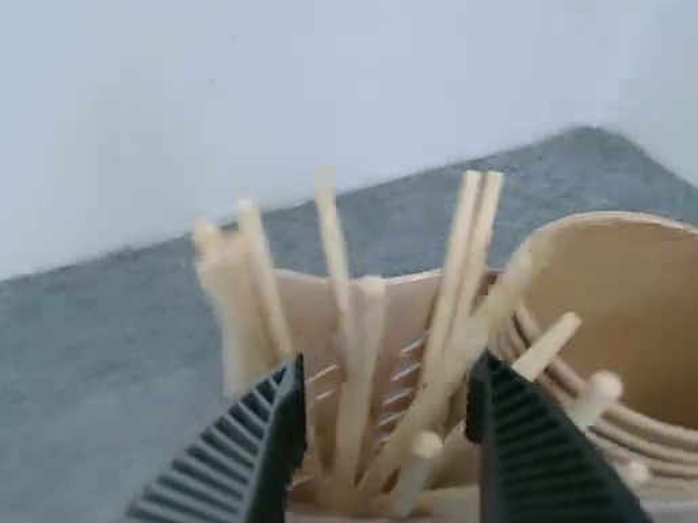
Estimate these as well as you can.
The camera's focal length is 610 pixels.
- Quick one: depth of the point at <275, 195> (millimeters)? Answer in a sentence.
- Along the camera's viewing axis, the point at <275, 195> is 444 millimeters out.
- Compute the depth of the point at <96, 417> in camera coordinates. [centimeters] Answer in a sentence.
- The point at <96, 417> lies at roughly 31.2 centimeters from the camera.
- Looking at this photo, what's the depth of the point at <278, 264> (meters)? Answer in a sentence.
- The depth of the point at <278, 264> is 0.414 meters.
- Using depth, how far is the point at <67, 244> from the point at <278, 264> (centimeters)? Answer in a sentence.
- The direct distance between the point at <67, 244> and the point at <278, 264> works out to 13.0 centimeters.
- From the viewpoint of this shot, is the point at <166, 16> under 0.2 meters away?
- No
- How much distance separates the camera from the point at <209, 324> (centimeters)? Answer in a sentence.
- The point at <209, 324> lies at roughly 36.8 centimeters from the camera.
